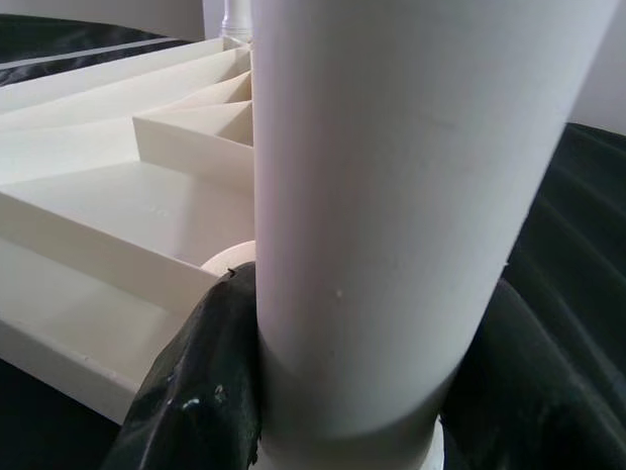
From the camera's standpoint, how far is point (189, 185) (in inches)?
11.54

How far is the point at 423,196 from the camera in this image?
0.162ft

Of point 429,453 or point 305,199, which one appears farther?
point 429,453

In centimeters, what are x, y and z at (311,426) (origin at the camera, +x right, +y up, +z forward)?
(0.0, -3.0, 6.5)

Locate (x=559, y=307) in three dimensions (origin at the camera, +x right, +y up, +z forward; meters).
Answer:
(0.121, -0.035, 0.200)

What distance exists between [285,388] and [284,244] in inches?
0.96

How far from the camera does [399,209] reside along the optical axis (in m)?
0.050

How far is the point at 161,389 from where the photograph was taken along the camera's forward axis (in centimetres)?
5.7

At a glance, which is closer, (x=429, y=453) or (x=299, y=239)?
(x=299, y=239)

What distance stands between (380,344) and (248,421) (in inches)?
0.92

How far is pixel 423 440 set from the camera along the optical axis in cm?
7.1

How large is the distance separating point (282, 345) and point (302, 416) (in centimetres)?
1.3

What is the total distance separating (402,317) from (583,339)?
0.175 m

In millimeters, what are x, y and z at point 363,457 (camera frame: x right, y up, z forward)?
(8, -36, 67)

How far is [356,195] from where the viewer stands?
0.050m

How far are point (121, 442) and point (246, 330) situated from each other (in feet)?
0.075

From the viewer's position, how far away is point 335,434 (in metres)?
0.064

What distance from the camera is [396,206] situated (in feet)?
0.163

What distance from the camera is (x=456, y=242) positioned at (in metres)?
0.051

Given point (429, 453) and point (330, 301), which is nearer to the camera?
point (330, 301)

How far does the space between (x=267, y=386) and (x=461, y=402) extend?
31 millimetres
